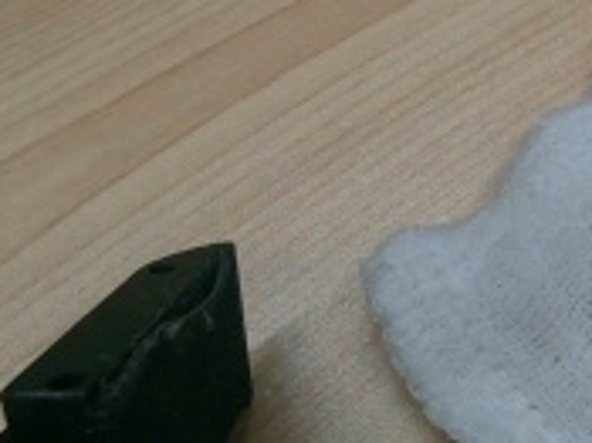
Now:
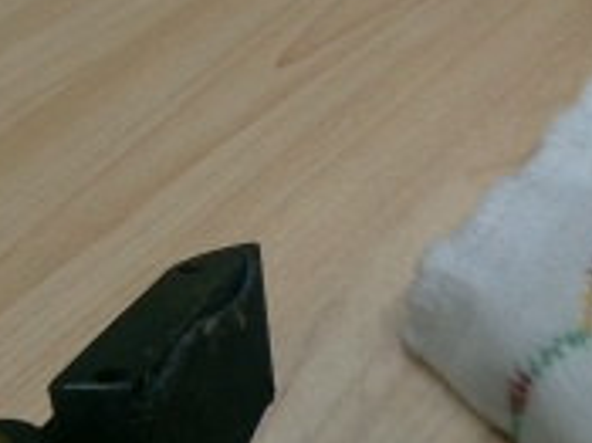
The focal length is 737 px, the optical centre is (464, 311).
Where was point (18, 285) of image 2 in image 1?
[373, 10]
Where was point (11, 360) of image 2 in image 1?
[373, 94]
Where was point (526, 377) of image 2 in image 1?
moved
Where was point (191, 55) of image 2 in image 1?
out of view
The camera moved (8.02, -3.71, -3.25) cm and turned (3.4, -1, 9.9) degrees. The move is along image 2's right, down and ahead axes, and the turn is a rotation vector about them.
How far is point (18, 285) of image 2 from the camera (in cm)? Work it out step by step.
In image 1: (373, 10)
Lens distortion: small
With the camera's turn undone = (373, 10) rotated by (-3.4, 1, -9.9) degrees = (342, 79)
Parallax in x = 342 - 18 = 324 px
Pixels from centre = 342 - 464 = -122 px
Depth = (focal length * move right - pixels from centre * move ahead) / parallax = (737 * 8.02 - (-122) * (-3.25)) / 324 = (5910.74 - 396.5) / 324 = 5514.24 / 324 = 17.0 cm
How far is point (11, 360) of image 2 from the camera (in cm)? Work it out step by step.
In image 1: (373, 94)
Lens distortion: small
With the camera's turn undone = (373, 94) rotated by (-3.4, 1, -9.9) degrees = (356, 158)
Parallax in x = 356 - 11 = 345 px
Pixels from centre = 356 - 464 = -108 px
Depth = (focal length * move right - pixels from centre * move ahead) / parallax = (737 * 8.02 - (-108) * (-3.25)) / 345 = (5910.74 - 351) / 345 = 5559.74 / 345 = 16.1 cm
